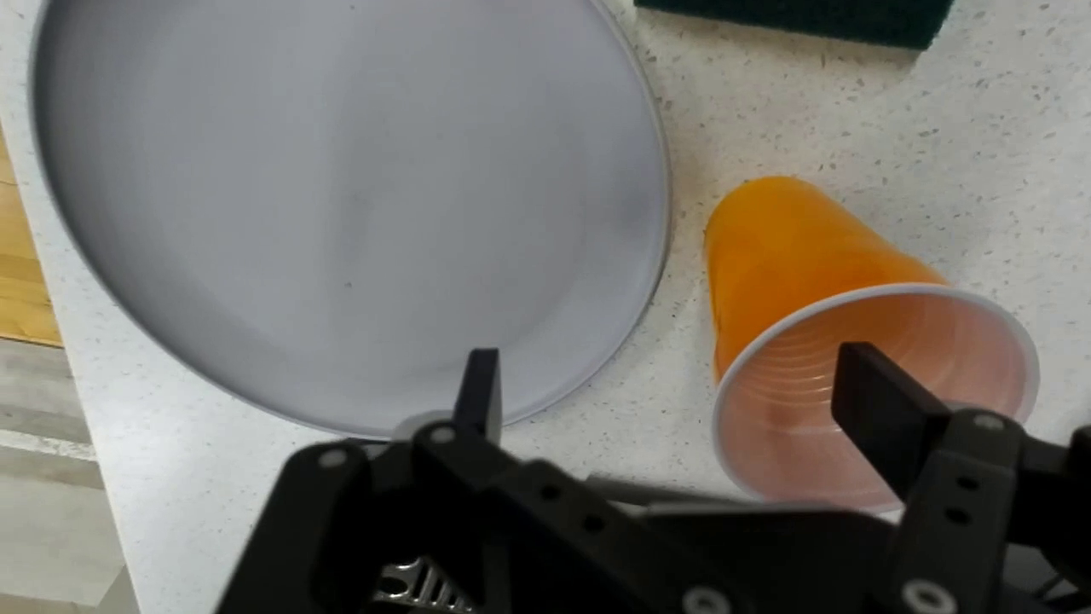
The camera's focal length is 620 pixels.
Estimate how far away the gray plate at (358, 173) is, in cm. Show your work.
Physical span: about 25.9 cm
Edge pixels: (64, 218), (668, 218)
Span in pixels = 668 - 64 = 604 px
Distance = focal length * physical span / span in pixels = 620 * 25.9 / 604 = 26.6 cm
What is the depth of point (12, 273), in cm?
126.8
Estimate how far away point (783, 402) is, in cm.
20.4
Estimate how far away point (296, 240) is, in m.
0.29
